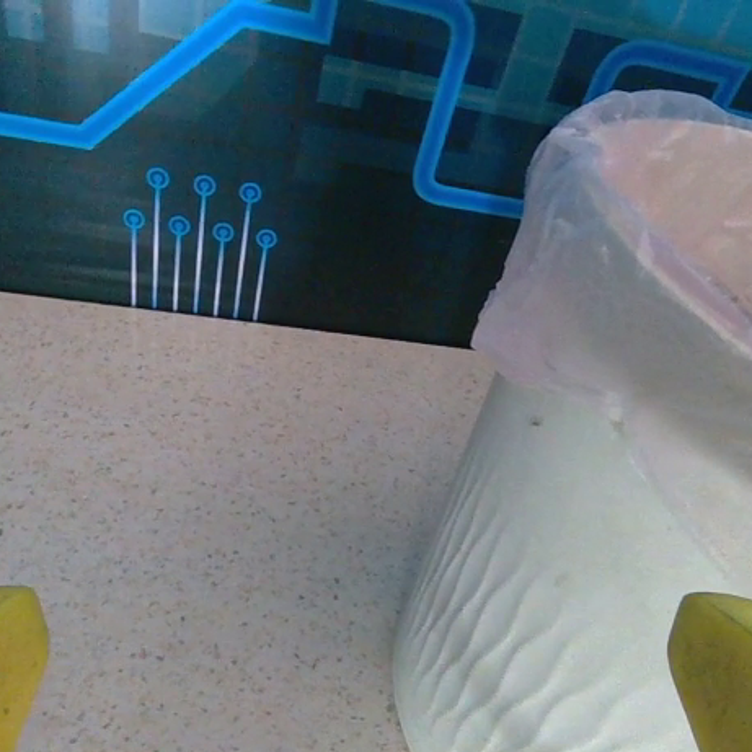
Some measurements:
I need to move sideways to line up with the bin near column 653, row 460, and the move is 7.6 centimetres to the right.
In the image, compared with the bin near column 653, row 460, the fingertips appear lower.
